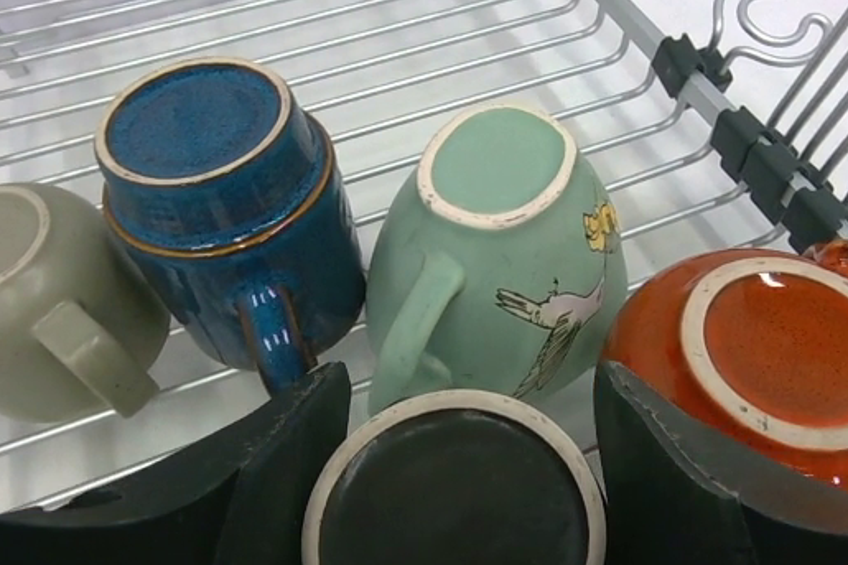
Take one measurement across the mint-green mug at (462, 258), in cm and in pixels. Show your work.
True size ≈ 7.6 cm
Edges: (373, 261), (621, 253)
Size in the image = √((621 − 373)² + (261 − 253)²) = 248 px
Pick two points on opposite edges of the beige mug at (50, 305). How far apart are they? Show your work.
True size ≈ 7.1 cm
Edges: (50, 186), (50, 420)
Size in the image = 420 − 186 = 234 px
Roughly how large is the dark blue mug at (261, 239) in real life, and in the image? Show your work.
True size ≈ 9.3 cm
Edges: (142, 81), (338, 340)
Size in the image = √((338 − 142)² + (340 − 81)²) = 325 px
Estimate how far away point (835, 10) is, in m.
0.393
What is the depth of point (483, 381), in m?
0.185
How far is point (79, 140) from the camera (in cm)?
34.2
